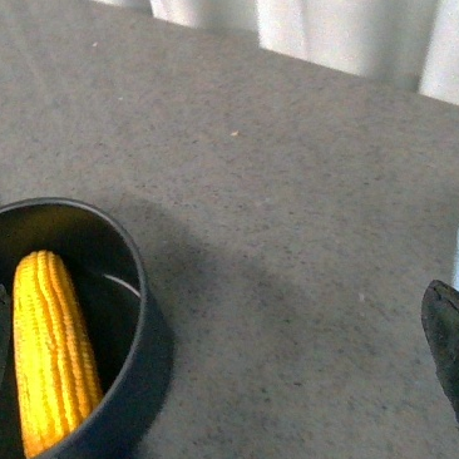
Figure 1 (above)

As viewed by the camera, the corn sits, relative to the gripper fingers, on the left.
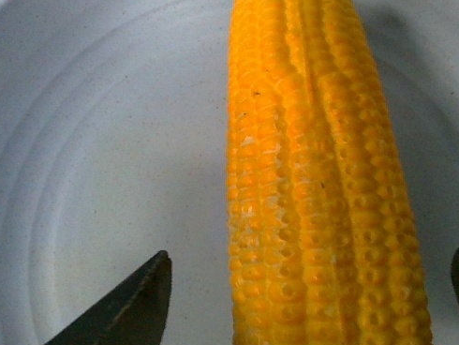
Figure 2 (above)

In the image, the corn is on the right.
